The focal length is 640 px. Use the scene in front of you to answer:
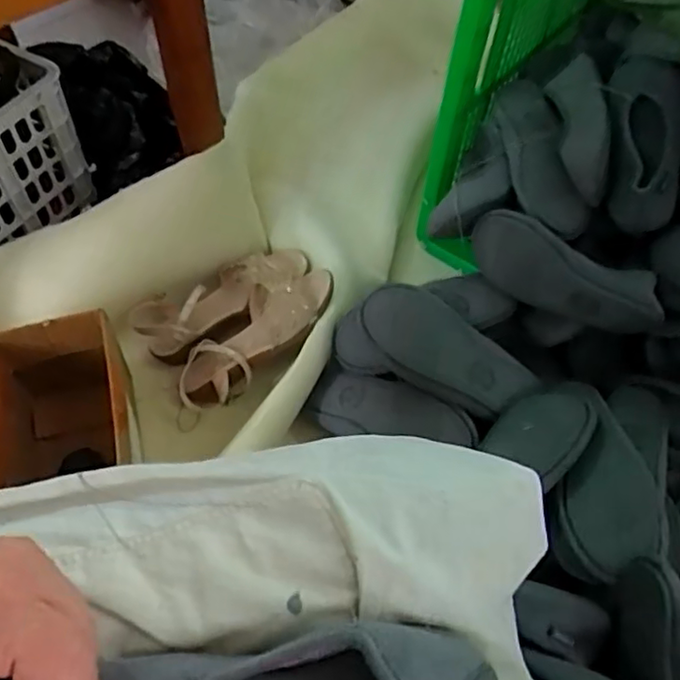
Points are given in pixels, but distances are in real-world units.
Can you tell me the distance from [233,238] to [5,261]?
0.292m

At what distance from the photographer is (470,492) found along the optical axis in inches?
14.02

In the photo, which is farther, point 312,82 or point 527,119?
point 312,82

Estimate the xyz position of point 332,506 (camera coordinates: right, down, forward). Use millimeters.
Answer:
(-4, 84, 326)

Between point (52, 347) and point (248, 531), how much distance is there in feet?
1.707

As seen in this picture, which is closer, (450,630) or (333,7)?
(450,630)

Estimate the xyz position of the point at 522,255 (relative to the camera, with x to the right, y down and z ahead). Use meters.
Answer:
(0.215, -0.099, 0.757)

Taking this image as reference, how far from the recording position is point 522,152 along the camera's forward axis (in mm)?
804

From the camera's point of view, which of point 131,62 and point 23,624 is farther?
point 131,62

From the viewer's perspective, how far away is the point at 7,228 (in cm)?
86.5

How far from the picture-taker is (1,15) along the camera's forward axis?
540 mm

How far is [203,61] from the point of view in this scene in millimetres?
723

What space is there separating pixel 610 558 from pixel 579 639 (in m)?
0.102

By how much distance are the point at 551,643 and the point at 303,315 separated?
0.452m

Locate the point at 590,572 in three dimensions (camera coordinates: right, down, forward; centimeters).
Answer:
(24.6, 22.8, 63.4)

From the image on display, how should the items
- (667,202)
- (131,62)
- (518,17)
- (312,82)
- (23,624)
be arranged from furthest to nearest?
1. (312,82)
2. (131,62)
3. (518,17)
4. (667,202)
5. (23,624)

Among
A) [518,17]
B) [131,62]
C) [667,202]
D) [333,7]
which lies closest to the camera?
[667,202]

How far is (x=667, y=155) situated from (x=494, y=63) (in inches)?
9.56

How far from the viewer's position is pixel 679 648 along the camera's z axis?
0.554m

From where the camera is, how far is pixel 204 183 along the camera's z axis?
2.710 ft

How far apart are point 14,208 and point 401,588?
0.778 meters

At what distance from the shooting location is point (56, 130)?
2.841 ft

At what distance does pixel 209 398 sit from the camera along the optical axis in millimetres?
829
